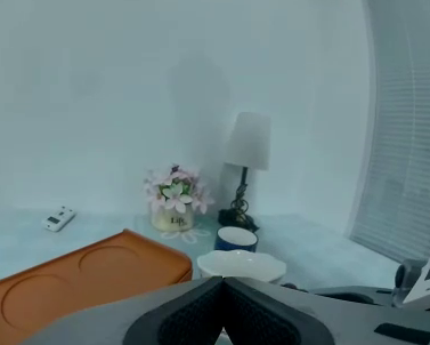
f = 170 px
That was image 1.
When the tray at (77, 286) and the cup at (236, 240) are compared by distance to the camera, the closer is the tray.
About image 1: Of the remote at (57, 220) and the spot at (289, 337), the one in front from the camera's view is the spot at (289, 337).
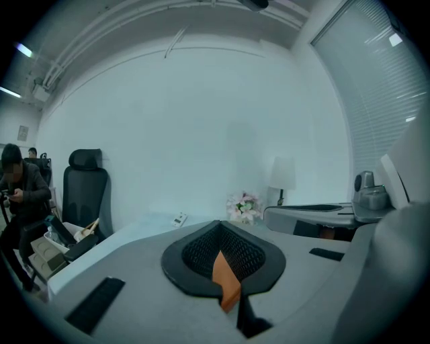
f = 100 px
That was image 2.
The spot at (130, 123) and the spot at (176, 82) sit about 41.9 centimetres from each other.
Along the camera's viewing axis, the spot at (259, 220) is 54.3 centimetres out.
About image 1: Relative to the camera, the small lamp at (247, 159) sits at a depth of 52.3 centimetres.
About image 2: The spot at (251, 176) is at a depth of 57.8 centimetres.
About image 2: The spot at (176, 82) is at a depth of 54.3 centimetres.
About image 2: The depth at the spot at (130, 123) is 52.8 centimetres.
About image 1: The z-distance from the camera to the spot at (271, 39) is 62.6 centimetres.
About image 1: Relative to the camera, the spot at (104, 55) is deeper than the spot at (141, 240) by 17.5 centimetres.
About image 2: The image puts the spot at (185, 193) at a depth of 55.8 centimetres.
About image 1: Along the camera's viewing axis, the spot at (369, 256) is 42.6 centimetres out.
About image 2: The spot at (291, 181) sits 46.3 centimetres from the camera.
